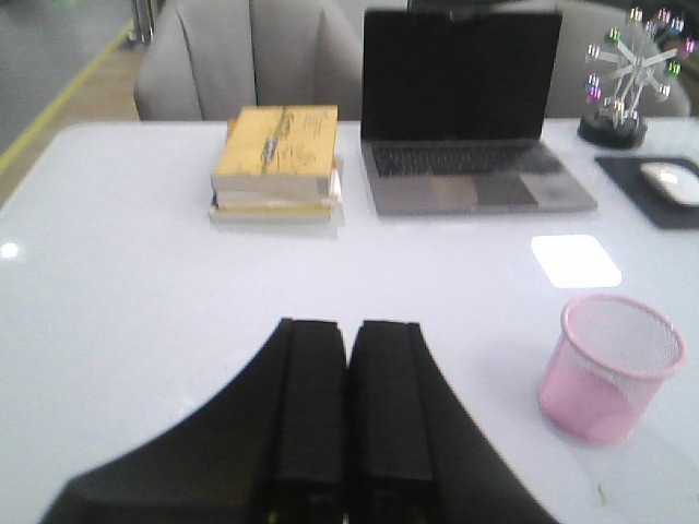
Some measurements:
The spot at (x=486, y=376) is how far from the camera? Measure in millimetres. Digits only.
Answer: 498
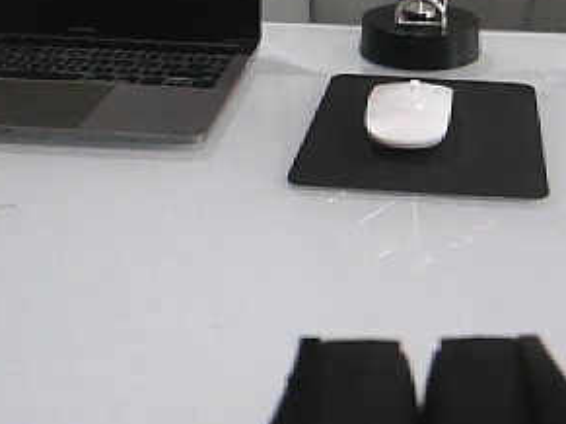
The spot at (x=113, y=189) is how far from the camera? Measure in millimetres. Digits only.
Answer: 597
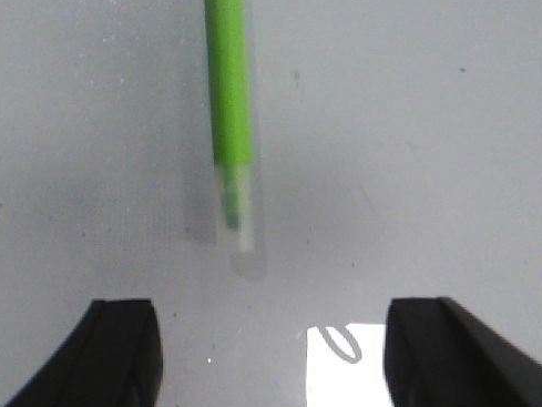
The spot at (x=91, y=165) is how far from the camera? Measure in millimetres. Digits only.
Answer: 236
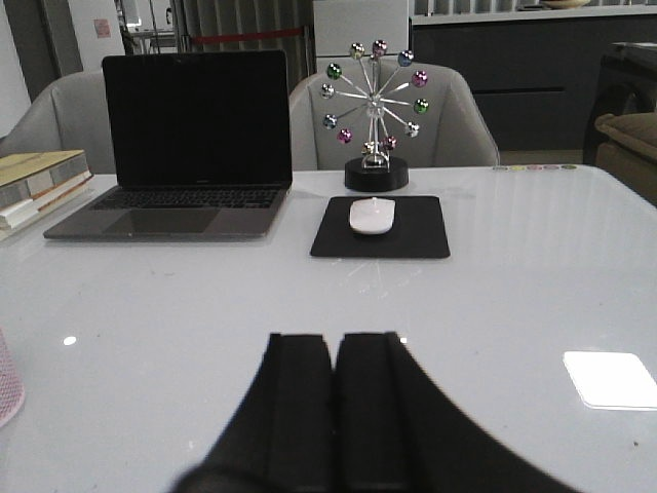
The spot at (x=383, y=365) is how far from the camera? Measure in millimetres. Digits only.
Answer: 104
